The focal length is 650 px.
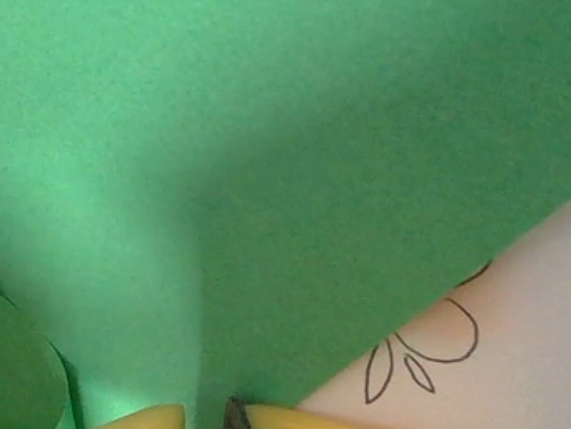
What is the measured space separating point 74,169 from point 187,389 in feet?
0.119

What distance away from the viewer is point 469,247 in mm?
70

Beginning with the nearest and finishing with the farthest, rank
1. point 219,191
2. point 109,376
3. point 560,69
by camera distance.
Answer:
point 560,69, point 219,191, point 109,376

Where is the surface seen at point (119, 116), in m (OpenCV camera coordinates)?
(-0.021, -0.013, 0.082)

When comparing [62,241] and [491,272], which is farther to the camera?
[62,241]

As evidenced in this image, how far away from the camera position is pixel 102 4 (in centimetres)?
7.7

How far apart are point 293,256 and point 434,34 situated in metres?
0.031

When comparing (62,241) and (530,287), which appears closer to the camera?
(530,287)

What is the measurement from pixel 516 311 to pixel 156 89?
4.8cm

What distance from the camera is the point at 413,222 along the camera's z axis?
0.072 meters

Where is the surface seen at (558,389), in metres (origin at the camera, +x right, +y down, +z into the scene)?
(0.028, 0.018, 0.073)

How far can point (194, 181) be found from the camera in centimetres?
8.2

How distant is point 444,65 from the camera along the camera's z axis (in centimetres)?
6.4

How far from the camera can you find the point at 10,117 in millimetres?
90

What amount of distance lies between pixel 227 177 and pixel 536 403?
0.042 metres

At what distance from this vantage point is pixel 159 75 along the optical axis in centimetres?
7.7

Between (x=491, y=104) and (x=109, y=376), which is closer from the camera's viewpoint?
(x=491, y=104)

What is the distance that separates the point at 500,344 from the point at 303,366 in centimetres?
2.5

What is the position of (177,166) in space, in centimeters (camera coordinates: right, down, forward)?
(-1.4, -0.6, 8.1)

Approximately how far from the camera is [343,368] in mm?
83

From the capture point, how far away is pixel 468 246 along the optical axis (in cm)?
7.0

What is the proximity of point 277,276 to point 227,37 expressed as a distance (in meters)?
0.030

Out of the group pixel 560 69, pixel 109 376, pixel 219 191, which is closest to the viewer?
pixel 560 69
